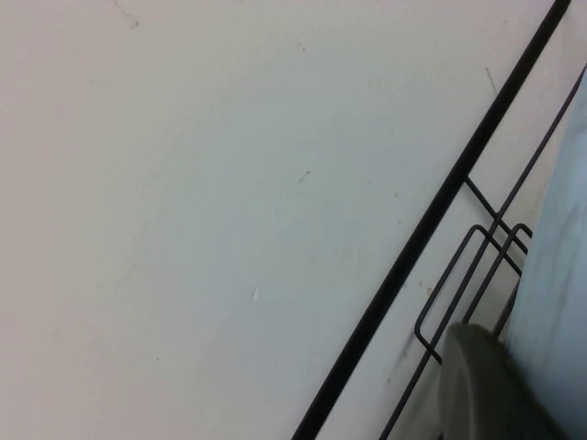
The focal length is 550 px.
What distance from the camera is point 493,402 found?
3.15 inches

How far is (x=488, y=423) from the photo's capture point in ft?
0.244

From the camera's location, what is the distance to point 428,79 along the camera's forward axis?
315 millimetres

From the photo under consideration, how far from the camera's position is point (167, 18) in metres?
0.236

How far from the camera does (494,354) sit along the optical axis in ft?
0.313

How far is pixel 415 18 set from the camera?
12.16 inches

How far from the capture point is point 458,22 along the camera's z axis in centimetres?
32.5

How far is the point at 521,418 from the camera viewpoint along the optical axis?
76mm
